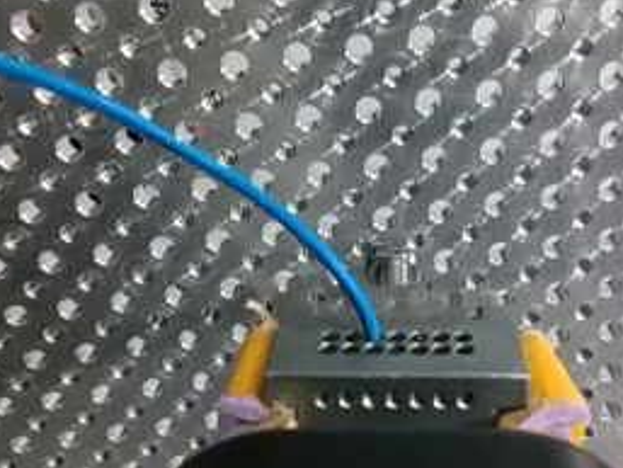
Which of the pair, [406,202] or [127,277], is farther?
[127,277]

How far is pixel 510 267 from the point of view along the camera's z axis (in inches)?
10.08

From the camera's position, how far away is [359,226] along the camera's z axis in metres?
0.253

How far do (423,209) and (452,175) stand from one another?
0.051 ft

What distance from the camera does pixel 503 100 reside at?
0.756 feet

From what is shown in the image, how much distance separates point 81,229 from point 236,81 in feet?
0.254

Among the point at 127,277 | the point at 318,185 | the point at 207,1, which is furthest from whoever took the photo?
the point at 127,277

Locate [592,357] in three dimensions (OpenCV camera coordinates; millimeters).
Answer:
(108, 48, 271)

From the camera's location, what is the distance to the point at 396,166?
0.243 meters

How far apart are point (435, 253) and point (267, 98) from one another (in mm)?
79

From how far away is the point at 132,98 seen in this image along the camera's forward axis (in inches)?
9.43

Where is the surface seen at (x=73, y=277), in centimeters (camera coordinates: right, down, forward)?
(-8.4, 1.6, 27.1)

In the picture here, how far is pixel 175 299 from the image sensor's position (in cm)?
27.3

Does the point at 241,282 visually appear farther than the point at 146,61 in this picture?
Yes

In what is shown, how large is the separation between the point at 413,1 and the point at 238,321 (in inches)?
5.11

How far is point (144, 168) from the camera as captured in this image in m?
0.250

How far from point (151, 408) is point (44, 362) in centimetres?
4.3

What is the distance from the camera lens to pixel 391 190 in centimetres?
24.6

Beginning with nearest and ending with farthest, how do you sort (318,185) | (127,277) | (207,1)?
1. (207,1)
2. (318,185)
3. (127,277)

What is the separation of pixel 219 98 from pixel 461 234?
93mm

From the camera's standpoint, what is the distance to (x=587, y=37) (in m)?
0.220

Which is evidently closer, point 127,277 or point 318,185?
point 318,185

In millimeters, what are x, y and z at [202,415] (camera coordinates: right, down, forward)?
(-43, 72, 294)
